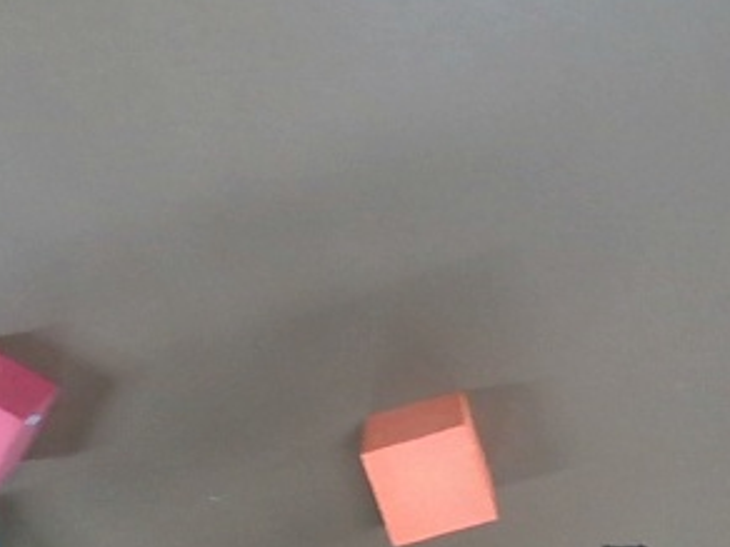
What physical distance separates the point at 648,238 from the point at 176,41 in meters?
0.302

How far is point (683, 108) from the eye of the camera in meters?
0.552

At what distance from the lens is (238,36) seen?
1.828ft

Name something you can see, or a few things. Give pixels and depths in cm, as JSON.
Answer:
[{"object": "orange foam cube", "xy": [431, 470], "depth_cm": 55.2}]

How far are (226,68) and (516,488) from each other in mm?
314

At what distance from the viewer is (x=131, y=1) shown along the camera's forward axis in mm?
556

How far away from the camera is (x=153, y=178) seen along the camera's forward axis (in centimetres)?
58.0

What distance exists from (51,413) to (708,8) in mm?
468

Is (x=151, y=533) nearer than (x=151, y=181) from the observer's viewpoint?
No

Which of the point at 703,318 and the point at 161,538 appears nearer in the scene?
the point at 703,318

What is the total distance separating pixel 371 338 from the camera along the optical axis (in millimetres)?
596

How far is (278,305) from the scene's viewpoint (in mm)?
595

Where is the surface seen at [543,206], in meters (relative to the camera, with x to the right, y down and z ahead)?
(0.106, -0.040, 0.571)

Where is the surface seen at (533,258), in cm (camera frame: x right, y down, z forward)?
(10.1, -0.9, 57.9)

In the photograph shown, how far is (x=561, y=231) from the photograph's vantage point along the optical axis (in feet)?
1.882

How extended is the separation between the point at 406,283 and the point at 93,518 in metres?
0.256

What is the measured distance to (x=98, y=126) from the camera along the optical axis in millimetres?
574
